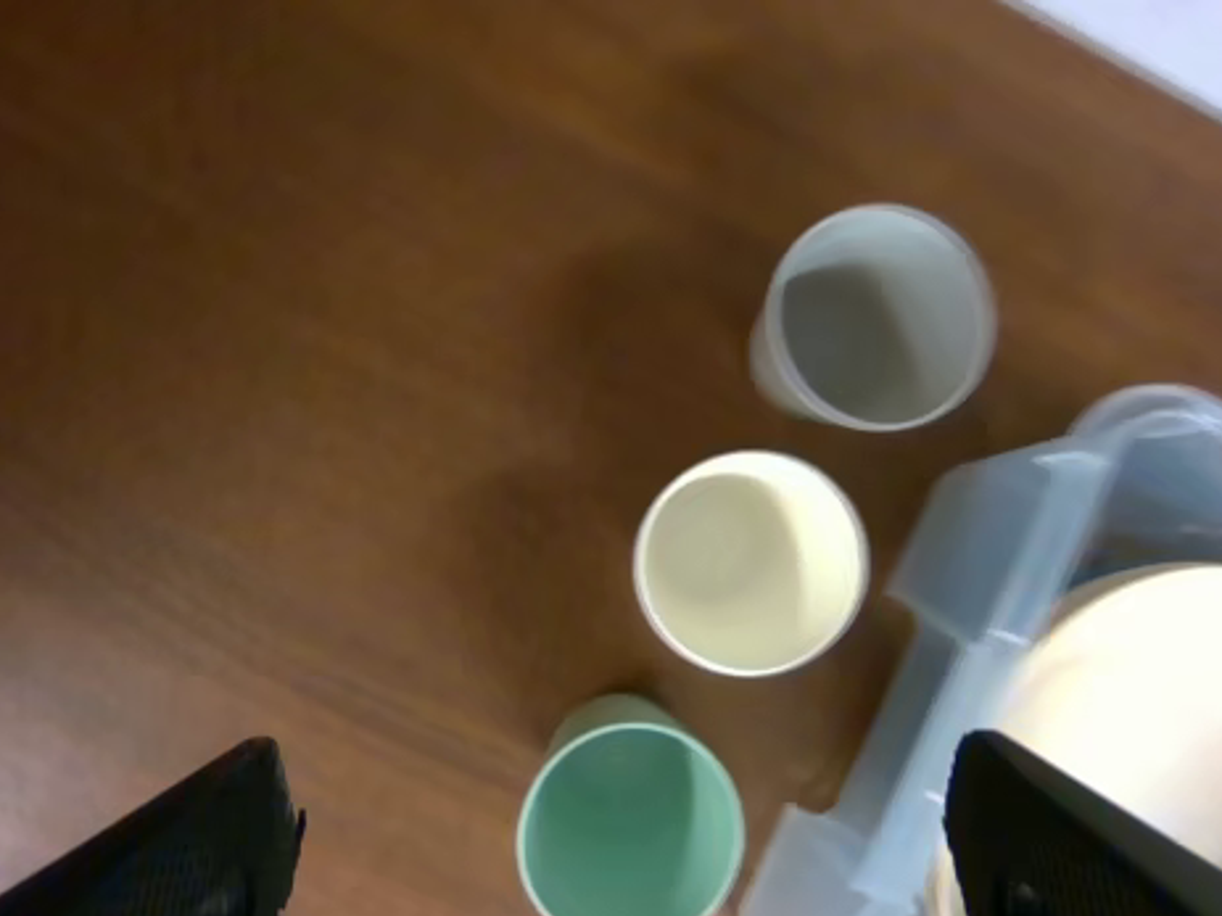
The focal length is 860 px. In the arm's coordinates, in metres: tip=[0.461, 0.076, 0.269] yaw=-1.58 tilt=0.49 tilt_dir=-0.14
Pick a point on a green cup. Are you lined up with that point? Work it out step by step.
Green cup: at (632, 830)
Where the gripper would land: (582, 575)
Error right in the picture ~ 0.021 m
Error up in the picture ~ -0.102 m
Picture right, in the arm's axes = (cos(yaw), sin(yaw)) = (cos(-1.58), sin(-1.58)) = (-0.009, -1.000)
Picture up, in the arm's axes = (-sin(yaw), cos(yaw)) = (1.000, -0.009)
Move = error right * picture right + error up * picture up = 0.021 * (-0.009, -1.000) + (-0.102) * (1.000, -0.009) = (-0.102, -0.020) m
New position = tip + move = (0.461, 0.076) + (-0.102, -0.020) = (0.359, 0.056) m
Distance to move = sqrt((-0.102)**2 + (-0.020)**2) = 0.104 m
Lined up (within 0.02 m)? 0.104 >= 0.02, so no
